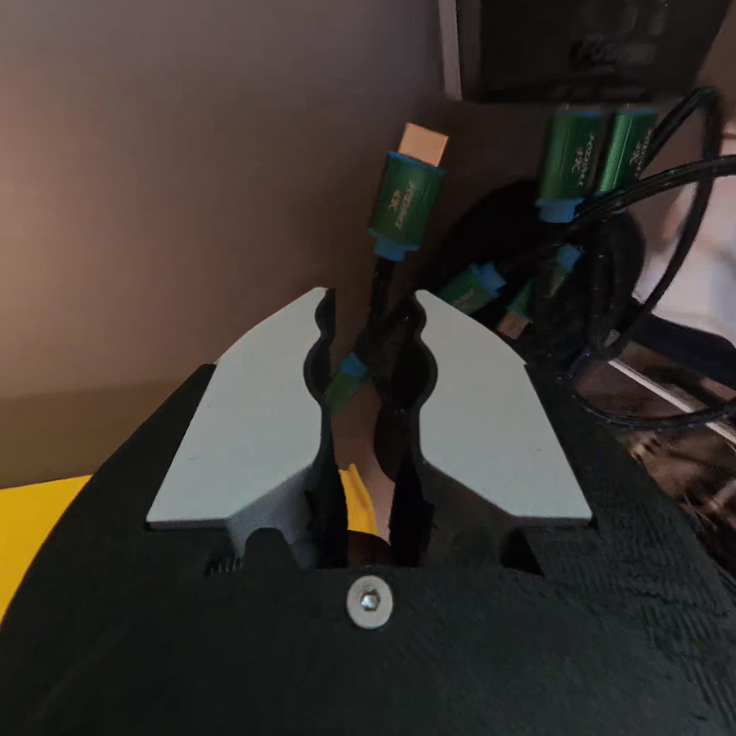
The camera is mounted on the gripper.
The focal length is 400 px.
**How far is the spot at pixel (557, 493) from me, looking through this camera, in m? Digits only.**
0.068

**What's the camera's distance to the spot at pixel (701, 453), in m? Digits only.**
1.649

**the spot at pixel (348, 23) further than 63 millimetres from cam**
yes

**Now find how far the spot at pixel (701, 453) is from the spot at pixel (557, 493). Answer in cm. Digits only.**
208.1

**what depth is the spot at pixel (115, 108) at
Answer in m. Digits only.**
0.106

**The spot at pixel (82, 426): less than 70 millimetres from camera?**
no

